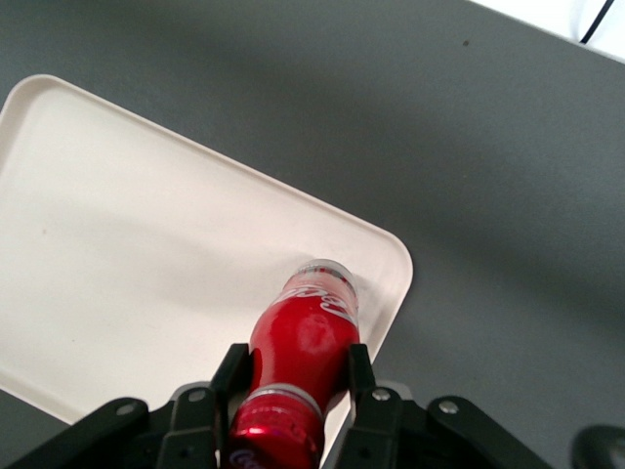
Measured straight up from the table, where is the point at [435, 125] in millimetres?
0
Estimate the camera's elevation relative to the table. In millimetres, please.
313
